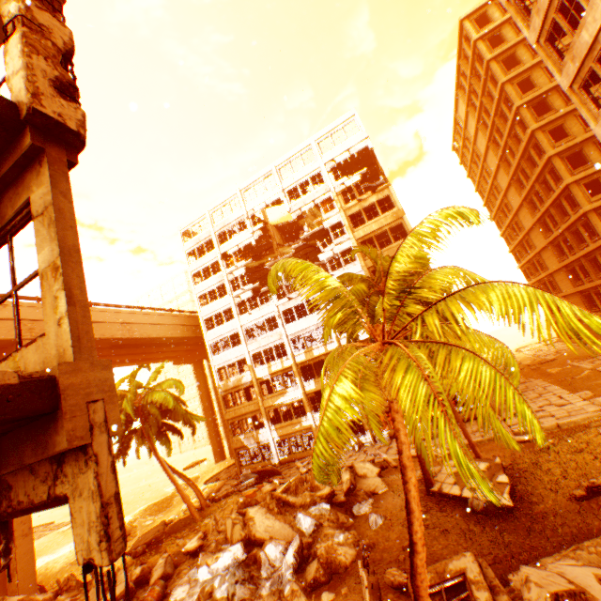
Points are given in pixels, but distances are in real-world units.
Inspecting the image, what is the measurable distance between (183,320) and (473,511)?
3339 cm

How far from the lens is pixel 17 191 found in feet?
11.0

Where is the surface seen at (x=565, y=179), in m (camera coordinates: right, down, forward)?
(23.74, -10.80, 26.89)

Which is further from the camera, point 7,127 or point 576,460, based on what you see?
point 576,460

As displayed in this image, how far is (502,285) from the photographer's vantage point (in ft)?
16.8

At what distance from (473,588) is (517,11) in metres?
23.9

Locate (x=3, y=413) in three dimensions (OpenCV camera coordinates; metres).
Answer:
(-2.08, 0.79, 2.11)

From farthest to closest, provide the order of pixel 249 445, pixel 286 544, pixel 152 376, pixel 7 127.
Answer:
pixel 249 445 → pixel 152 376 → pixel 286 544 → pixel 7 127

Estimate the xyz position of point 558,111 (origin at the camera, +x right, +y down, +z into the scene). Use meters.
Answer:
(23.76, -17.44, 27.70)

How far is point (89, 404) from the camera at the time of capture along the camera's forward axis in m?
2.57

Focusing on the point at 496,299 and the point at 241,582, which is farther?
the point at 241,582

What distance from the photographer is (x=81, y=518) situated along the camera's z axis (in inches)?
94.7

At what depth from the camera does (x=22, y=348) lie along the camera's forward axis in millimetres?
3090

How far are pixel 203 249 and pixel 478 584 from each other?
39057mm

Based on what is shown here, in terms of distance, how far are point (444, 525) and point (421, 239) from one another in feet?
40.6

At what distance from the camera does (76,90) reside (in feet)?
12.0

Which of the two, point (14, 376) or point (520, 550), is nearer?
point (14, 376)

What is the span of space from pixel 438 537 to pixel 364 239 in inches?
890

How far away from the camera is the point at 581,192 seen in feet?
86.6

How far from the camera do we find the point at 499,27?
30.5 metres

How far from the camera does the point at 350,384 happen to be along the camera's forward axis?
4965 millimetres

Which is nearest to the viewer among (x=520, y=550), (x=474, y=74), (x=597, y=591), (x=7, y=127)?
(x=7, y=127)

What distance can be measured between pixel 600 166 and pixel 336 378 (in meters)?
34.8
